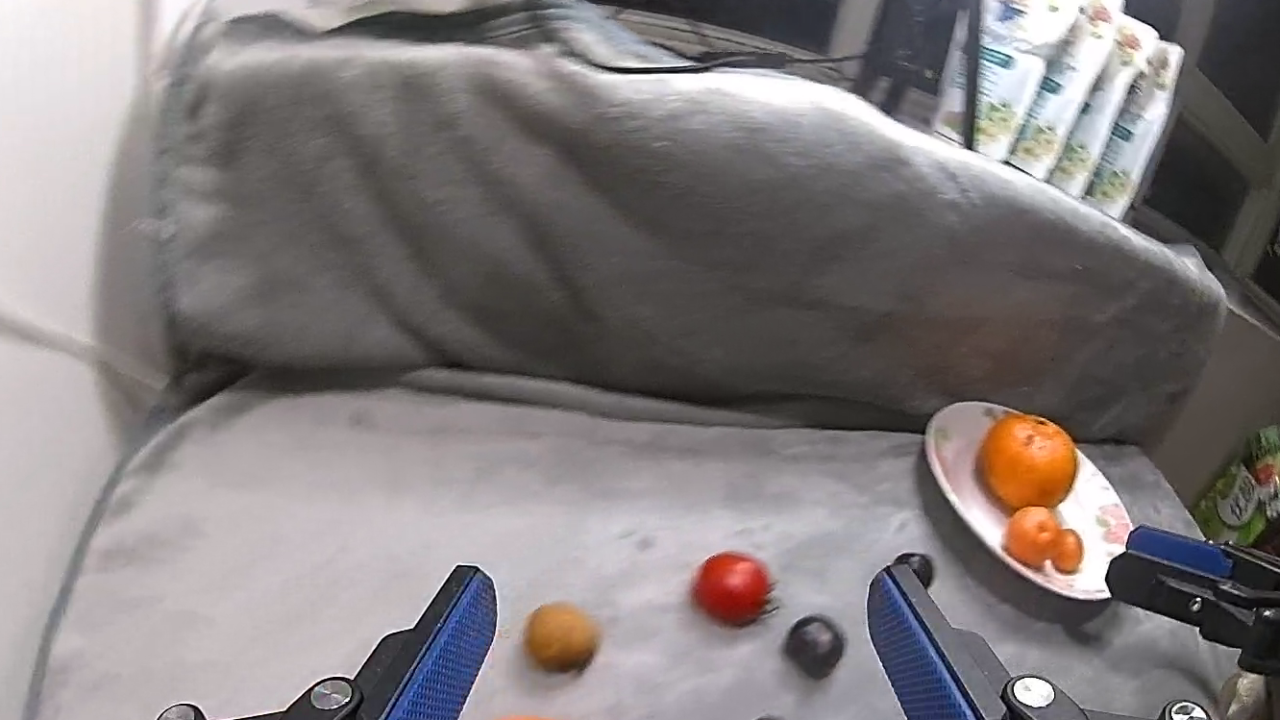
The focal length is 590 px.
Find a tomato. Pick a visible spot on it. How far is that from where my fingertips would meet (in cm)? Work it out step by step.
Where the fingertips would meet: at (681, 570), depth: about 13.1 cm
Tomato: at (728, 587), depth: about 25.1 cm
Ahead = object depth - fingertip depth = 25.1 - 13.1 = 12.0 cm
Right of the fingertips: about 2.0 cm
Down from the fingertips: about 4.0 cm
Total distance = sqrt(ahead^2 + right^2 + down^2) = sqrt(12.0^2 + 2.0^2 + 4.0^2) = 12.8 cm
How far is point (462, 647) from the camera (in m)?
0.10
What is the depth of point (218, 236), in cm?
22.6
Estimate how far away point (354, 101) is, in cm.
22.4
